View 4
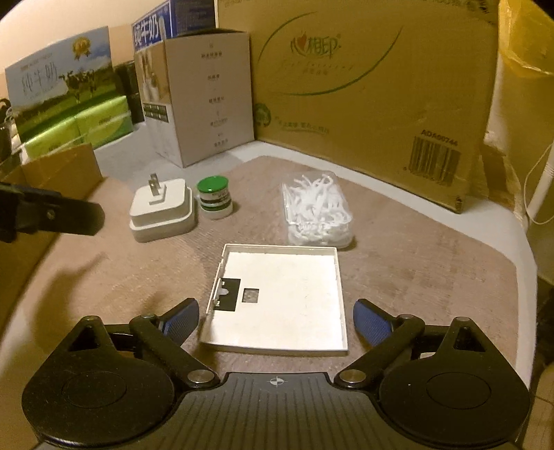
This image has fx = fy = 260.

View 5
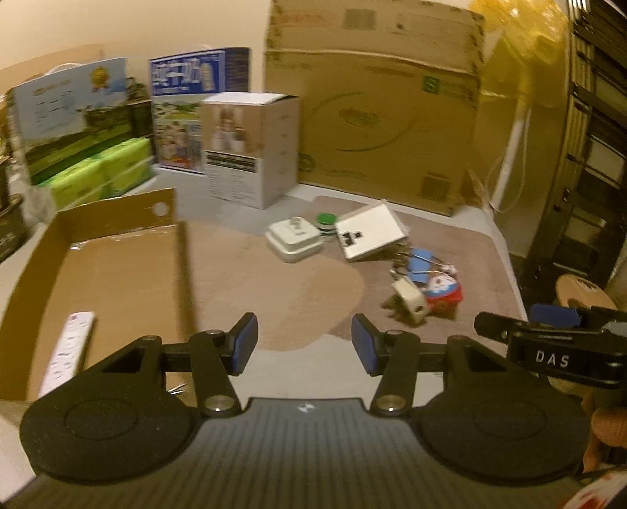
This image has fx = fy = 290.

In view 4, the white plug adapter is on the left.
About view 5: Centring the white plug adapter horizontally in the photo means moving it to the left.
